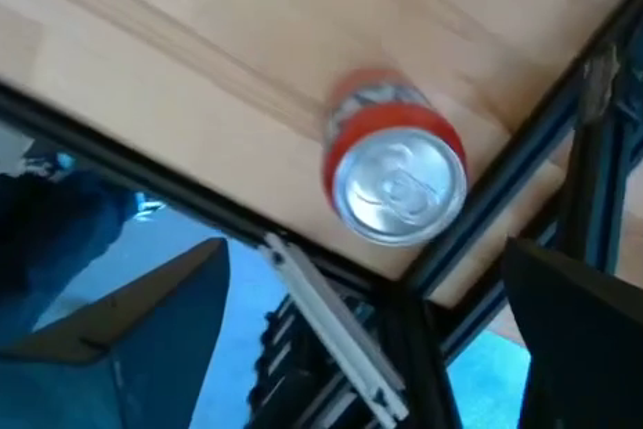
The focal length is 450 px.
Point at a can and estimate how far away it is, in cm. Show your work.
Location: (394, 163)
Edges: (325, 156), (463, 156)
Apparent size = 463 - 325 = 138 px
Physical size: about 5.9 cm
Depth = focal length * physical size / apparent size = 450 * 5.9 / 138 = 19.2 cm
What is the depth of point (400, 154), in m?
0.186
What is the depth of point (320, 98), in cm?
29.9
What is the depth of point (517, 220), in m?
0.325
